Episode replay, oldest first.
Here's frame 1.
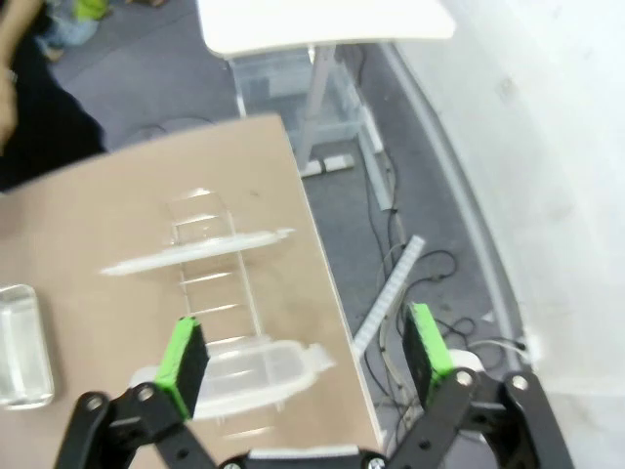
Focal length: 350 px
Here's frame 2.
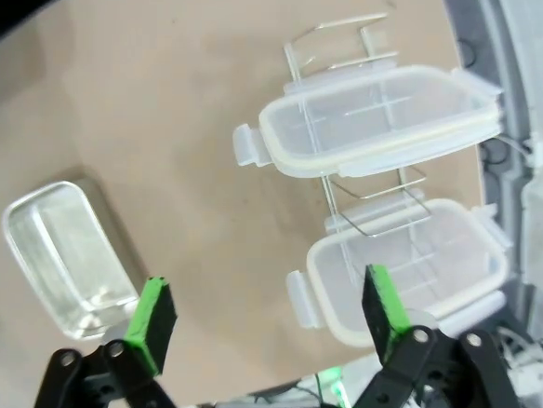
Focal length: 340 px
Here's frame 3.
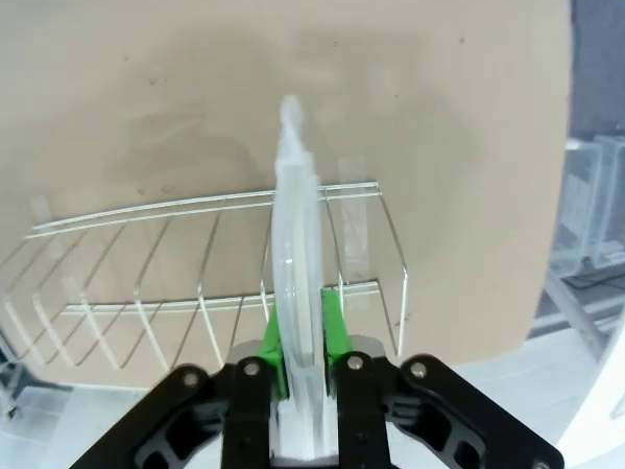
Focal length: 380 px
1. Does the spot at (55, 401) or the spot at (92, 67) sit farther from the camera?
The spot at (55, 401).
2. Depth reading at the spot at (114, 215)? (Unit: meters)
0.27 m.
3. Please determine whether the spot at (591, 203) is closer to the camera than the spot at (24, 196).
No.
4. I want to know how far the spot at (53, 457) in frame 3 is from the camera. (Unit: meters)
1.13 m.
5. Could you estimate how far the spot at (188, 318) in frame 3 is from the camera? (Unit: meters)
0.32 m.
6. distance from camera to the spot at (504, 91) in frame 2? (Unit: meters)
1.28 m.
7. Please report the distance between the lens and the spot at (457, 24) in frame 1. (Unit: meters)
1.27 m.
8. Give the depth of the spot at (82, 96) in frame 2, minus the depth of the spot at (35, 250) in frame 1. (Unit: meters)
-0.15 m.
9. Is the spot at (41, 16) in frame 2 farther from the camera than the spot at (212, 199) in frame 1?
No.
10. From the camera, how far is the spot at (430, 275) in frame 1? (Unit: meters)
1.51 m.
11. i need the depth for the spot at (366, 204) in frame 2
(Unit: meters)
0.38 m.
